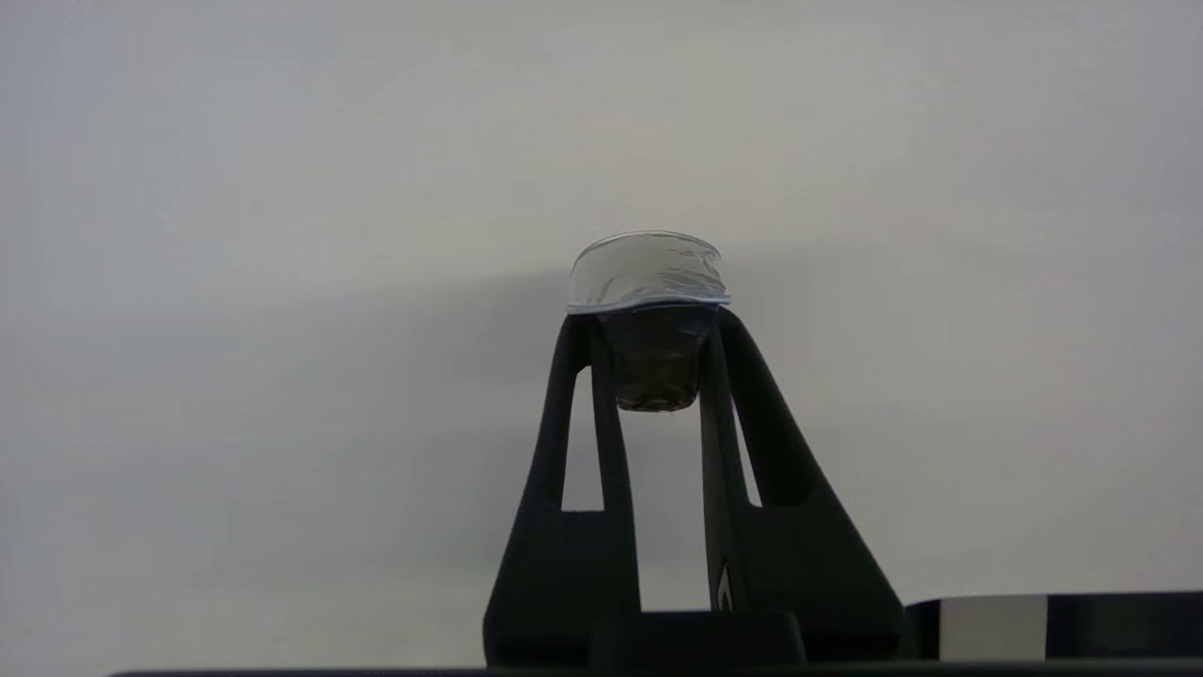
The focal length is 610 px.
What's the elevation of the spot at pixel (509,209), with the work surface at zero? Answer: It's 0 mm up.
